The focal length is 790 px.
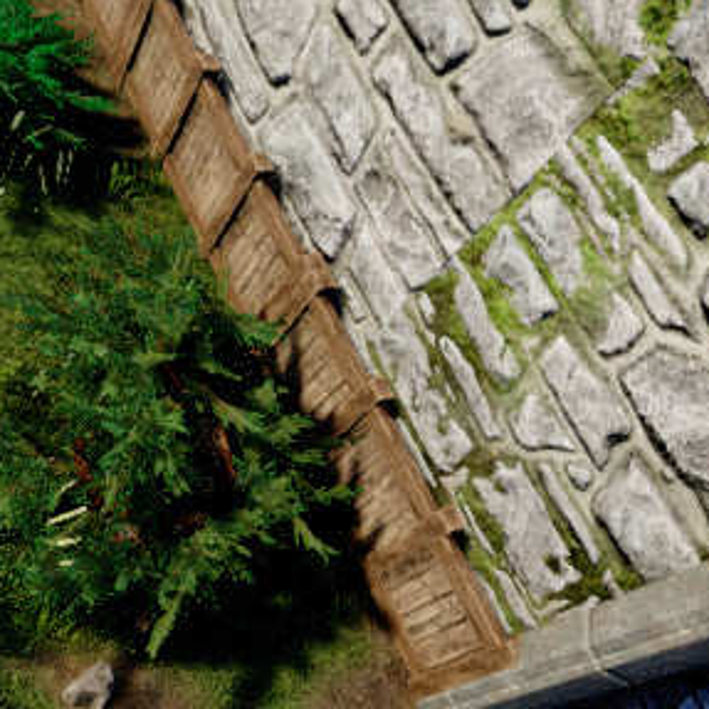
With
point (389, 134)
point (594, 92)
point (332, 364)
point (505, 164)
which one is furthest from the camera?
point (332, 364)

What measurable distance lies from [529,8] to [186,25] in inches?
140

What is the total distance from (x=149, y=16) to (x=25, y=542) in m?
4.63

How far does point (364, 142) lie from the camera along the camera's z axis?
5482 millimetres

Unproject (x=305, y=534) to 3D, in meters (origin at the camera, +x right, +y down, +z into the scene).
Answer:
(-0.31, 1.16, 4.98)

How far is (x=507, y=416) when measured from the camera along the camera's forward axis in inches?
192

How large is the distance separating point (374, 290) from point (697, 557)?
274 centimetres

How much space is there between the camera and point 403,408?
556 cm

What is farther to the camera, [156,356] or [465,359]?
[465,359]

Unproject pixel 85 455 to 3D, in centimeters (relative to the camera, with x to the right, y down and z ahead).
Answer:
(-153, 59, 453)

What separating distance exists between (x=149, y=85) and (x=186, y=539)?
4.33 meters

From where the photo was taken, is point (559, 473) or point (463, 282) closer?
point (559, 473)

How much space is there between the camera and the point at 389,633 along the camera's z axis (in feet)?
19.2

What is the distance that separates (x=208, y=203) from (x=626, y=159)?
3752 millimetres

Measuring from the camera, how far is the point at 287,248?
19.6 feet

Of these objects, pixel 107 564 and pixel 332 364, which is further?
pixel 332 364

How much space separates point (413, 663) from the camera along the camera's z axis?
5.66m

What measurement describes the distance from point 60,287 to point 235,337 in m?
1.65

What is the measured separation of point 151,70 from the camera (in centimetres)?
705

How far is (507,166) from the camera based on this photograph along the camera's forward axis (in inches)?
182

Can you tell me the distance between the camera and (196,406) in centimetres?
488

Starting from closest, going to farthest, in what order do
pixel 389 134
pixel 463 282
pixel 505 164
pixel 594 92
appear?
pixel 594 92 < pixel 505 164 < pixel 463 282 < pixel 389 134

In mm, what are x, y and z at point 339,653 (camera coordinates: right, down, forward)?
(-98, 2146, 5550)
